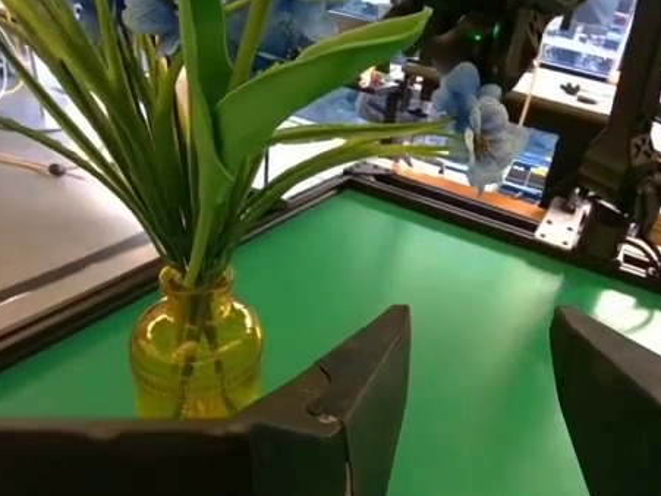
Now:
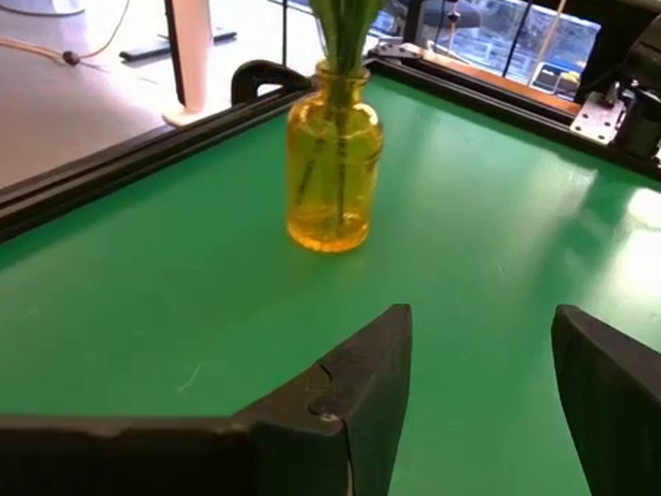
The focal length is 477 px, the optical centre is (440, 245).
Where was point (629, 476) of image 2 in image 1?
on the gripper
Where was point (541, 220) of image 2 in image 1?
[512, 327]
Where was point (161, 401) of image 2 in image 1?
out of view
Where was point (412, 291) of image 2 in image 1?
hidden
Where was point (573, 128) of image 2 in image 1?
[538, 235]
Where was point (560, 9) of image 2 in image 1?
[521, 122]
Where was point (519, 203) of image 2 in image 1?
[489, 312]
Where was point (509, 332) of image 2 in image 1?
[482, 452]
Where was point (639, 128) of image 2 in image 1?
[598, 233]
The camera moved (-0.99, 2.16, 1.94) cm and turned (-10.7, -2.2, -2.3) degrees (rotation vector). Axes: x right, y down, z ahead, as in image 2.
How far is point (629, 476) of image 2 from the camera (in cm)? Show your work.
Same point in image 1: it moves with the camera, so can't triangulate
Estimated depth ≈ 7.2 cm
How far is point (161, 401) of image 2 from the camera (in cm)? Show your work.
Same point in image 1: out of view, so can't triangulate
Estimated depth ≈ 24.5 cm
